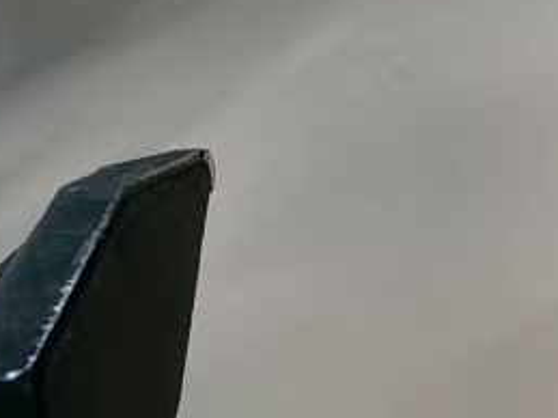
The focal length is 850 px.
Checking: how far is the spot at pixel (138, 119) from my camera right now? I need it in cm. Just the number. 27.1
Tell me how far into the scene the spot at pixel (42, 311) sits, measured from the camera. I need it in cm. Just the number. 6.6
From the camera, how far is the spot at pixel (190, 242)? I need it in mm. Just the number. 98
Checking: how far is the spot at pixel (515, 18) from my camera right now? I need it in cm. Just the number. 28.1
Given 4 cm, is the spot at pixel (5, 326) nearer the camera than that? no
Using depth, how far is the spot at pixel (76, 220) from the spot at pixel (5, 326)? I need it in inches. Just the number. 0.5
